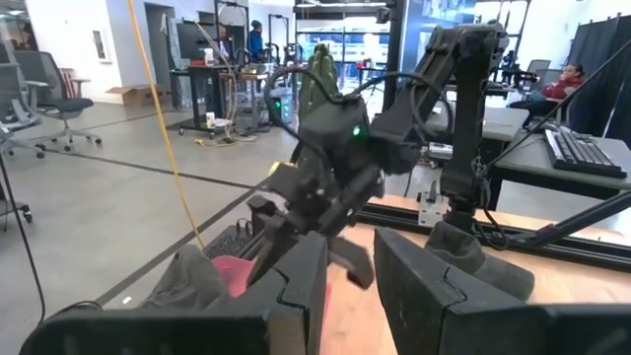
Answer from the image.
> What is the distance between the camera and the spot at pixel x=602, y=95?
The distance from the camera to the spot at pixel x=602, y=95 is 3578 millimeters.
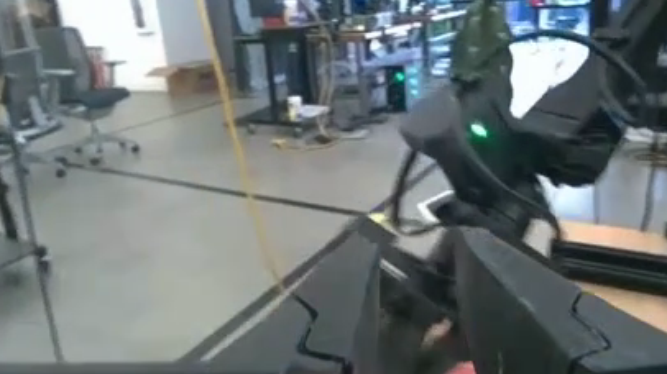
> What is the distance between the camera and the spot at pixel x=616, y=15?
The distance from the camera to the spot at pixel x=616, y=15 is 420 millimeters.
